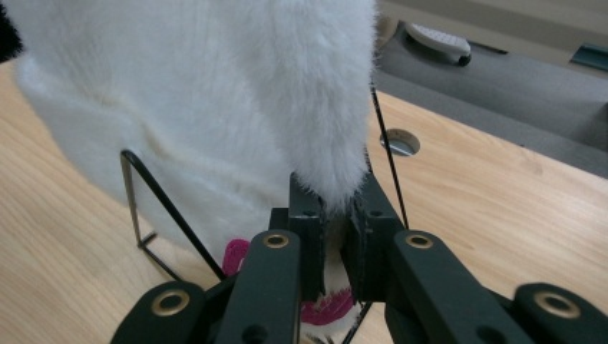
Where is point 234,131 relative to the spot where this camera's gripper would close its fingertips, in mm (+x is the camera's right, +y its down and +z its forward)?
(-37, -23, 13)

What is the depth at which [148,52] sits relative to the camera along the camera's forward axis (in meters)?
0.13

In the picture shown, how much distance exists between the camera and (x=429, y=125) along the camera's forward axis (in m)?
0.41

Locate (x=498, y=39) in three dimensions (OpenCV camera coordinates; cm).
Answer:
(70.9, -48.2, 112.5)

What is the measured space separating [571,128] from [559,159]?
9.70 inches

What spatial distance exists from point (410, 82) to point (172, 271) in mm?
1518

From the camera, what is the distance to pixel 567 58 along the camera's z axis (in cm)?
104.7

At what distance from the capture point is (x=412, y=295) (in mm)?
60

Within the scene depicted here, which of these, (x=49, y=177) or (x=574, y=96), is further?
(x=574, y=96)

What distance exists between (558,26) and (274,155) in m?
1.32

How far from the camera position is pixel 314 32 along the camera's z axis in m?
0.08

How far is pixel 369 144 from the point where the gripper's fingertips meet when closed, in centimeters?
28.1

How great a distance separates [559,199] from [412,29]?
1.63 m

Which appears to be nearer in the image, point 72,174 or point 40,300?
point 40,300

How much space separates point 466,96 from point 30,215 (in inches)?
63.50

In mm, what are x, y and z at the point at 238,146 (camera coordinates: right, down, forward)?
(-27, -10, 129)

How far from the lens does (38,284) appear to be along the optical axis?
25.2cm

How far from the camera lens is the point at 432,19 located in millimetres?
1212

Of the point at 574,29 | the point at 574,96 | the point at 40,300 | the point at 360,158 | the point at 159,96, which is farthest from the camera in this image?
the point at 574,96

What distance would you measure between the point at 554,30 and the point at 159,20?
52.45 inches

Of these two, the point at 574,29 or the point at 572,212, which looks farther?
the point at 574,29

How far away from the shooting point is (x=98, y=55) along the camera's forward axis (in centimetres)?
14.0

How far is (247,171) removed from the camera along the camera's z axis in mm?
132

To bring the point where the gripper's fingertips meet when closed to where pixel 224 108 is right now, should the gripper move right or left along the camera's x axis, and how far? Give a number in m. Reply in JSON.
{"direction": "left", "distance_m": 0.040}

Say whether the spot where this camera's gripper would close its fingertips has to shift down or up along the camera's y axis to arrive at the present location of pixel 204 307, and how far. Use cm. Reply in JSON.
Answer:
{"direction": "down", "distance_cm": 1.8}

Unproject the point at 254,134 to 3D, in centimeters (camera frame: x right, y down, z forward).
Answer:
(-1.8, -1.4, 11.7)

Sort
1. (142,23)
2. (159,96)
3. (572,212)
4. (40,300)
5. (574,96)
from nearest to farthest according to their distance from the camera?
(142,23) → (159,96) → (40,300) → (572,212) → (574,96)
